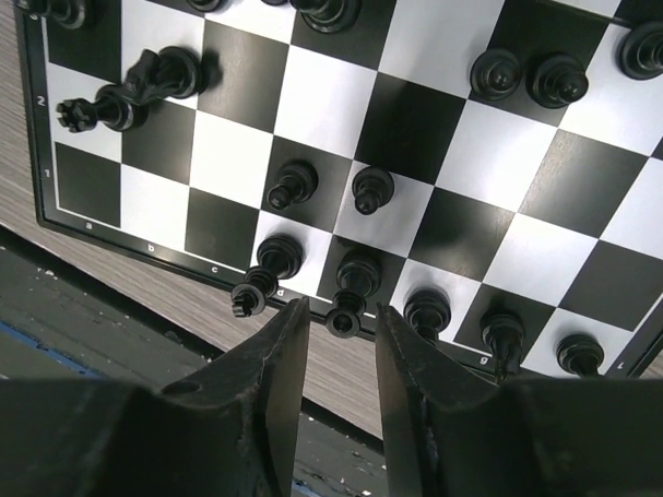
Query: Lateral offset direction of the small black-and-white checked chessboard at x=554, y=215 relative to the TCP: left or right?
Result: right
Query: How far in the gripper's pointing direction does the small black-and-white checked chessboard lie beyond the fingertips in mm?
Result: 29
